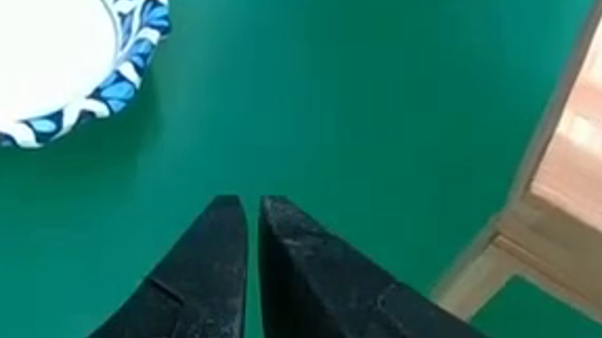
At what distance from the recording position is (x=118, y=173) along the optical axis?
32.9 cm

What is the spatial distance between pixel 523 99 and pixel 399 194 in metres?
0.111

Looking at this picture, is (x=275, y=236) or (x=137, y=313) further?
(x=275, y=236)

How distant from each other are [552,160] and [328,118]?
0.224m

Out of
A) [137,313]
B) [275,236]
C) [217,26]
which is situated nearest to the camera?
[137,313]

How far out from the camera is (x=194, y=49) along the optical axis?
0.387m

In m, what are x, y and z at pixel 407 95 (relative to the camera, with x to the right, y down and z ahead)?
(0.059, -0.042, 0.399)

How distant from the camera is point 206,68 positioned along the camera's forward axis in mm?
381

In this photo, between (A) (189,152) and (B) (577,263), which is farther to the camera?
(A) (189,152)

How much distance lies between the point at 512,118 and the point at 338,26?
11.3 cm

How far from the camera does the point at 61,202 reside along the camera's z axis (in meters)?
0.313

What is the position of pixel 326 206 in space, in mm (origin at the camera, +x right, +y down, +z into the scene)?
(11, 18, 343)

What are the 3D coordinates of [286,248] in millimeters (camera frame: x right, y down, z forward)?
(-2, 10, 86)

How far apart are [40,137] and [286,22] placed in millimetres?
186

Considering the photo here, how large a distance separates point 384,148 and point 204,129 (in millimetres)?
96

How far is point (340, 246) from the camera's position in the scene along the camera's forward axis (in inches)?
3.47

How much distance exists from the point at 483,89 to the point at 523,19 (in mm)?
77

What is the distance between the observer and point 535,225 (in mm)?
157

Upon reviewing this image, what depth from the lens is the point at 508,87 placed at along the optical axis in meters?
0.418

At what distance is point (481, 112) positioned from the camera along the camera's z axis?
40.2 centimetres

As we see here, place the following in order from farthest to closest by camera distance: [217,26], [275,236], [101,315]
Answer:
[217,26], [101,315], [275,236]

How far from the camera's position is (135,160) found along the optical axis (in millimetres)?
335

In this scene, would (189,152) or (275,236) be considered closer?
(275,236)
